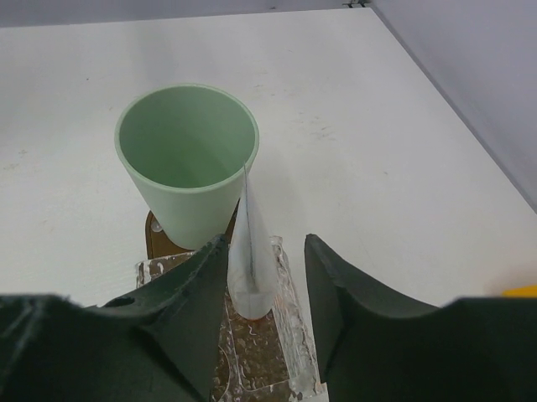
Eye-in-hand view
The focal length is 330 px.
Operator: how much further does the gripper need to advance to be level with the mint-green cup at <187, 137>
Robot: ~122 mm
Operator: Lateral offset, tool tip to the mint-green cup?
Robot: left: 64 mm
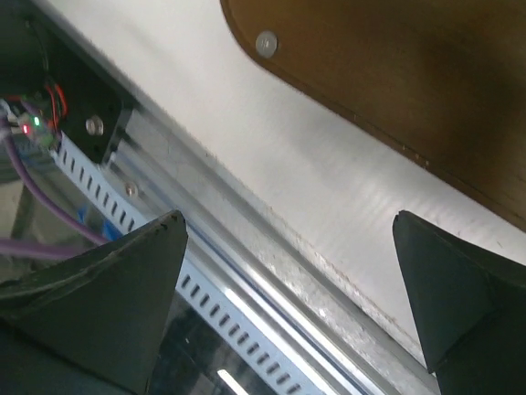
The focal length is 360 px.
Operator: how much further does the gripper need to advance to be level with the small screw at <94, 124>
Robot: ~122 mm
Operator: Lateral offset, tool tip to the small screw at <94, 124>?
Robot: left: 152 mm
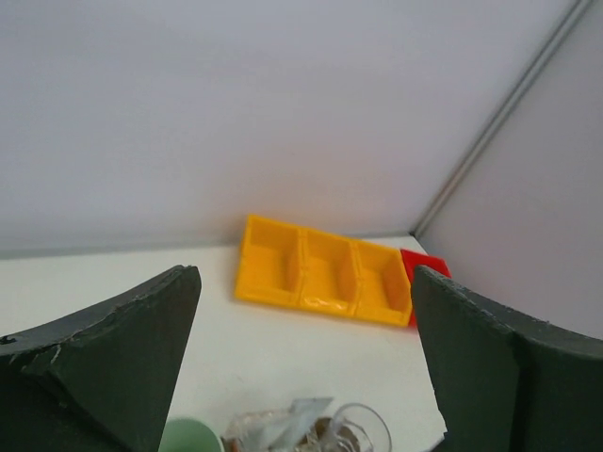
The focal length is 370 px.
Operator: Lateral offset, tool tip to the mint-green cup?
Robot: left: 129 mm
